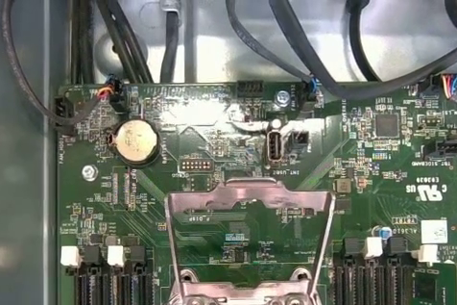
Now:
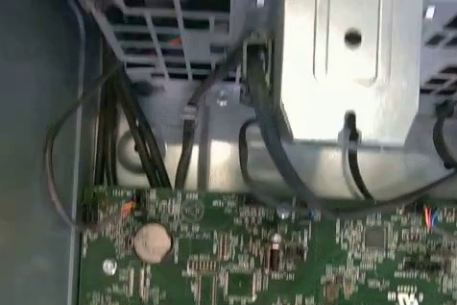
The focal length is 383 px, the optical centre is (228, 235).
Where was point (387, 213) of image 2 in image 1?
[399, 95]
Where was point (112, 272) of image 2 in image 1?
[93, 178]
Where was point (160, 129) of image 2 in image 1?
[141, 30]
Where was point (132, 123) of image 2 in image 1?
[109, 18]
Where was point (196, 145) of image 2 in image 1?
[181, 43]
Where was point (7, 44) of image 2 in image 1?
out of view
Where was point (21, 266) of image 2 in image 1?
out of view
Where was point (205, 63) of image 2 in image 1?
out of view
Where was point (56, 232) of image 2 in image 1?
[23, 121]
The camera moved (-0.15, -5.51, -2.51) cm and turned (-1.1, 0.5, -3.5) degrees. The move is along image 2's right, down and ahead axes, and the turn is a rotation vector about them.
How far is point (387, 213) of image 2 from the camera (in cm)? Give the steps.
Same point in image 1: (399, 95)
Lens distortion: small
With the camera's turn undone = (399, 95) rotated by (1.1, -0.5, 3.5) degrees = (405, 98)
Shift in y = 98 - 213 = -115 px
Pixels from centre = 98 - 235 = -137 px
Depth = (focal length * move down - pixels from centre * move ahead) / shift = (383 * (-5.51) - (-137) * (-2.51)) / (-115) = (-2110.33 - 343.87) / (-115) = -2454.2 / (-115) = 21.3 cm
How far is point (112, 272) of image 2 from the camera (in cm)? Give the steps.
Same point in image 1: (93, 178)
Lens distortion: small
With the camera's turn undone = (93, 178) rotated by (1.1, -0.5, 3.5) degrees = (93, 162)
Shift in y = 162 - 272 = -110 px
Pixels from centre = 162 - 235 = -73 px
Depth = (focal length * move down - pixels from centre * move ahead) / shift = (383 * (-5.51) - (-73) * (-2.51)) / (-110) = (-2110.33 - 183.23) / (-110) = -2293.56 / (-110) = 20.9 cm
